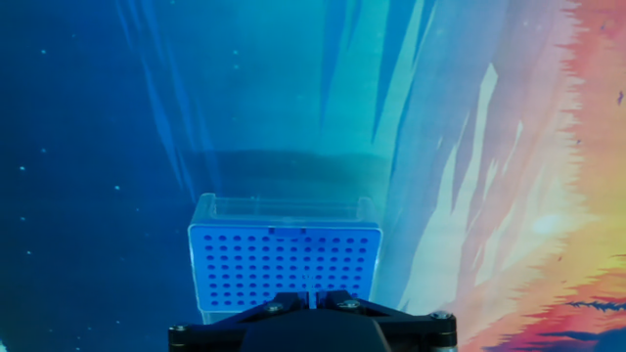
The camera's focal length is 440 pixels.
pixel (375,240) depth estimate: 29 centimeters
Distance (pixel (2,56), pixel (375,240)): 24 centimeters
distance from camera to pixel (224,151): 28 centimeters
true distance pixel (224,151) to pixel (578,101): 22 centimeters
